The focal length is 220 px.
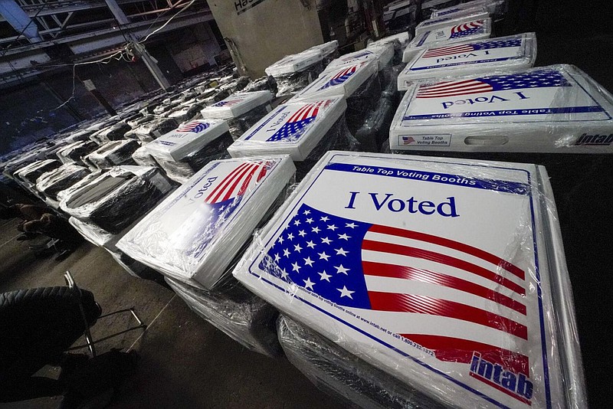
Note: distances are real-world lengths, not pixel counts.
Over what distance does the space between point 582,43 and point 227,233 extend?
220 inches

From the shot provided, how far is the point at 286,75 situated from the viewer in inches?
100

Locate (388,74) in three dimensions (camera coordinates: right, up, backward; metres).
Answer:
(0.75, 1.19, -1.98)

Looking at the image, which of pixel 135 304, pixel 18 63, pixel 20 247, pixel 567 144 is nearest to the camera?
pixel 567 144

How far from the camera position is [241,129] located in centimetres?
205

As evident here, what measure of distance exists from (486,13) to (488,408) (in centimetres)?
321

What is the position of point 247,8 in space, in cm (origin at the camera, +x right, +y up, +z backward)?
(-100, 336, -370)

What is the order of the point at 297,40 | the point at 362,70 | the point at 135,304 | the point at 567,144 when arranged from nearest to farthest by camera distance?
the point at 567,144 < the point at 362,70 < the point at 135,304 < the point at 297,40

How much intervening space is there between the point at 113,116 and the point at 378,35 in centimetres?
889

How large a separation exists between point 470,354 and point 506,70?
135cm

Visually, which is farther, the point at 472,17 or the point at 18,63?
the point at 18,63

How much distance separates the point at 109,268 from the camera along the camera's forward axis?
276 centimetres

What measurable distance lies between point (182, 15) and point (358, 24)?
15.3m

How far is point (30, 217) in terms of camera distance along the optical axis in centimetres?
368

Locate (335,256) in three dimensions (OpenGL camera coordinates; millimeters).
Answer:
(85, -153, -640)

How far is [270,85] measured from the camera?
314cm

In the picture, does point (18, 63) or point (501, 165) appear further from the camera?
point (18, 63)

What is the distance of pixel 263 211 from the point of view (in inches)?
36.6

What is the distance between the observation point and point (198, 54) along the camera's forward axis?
608 inches

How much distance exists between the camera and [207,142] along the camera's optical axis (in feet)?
5.71

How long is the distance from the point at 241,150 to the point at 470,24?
232 centimetres

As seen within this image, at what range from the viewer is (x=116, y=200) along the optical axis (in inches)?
55.9
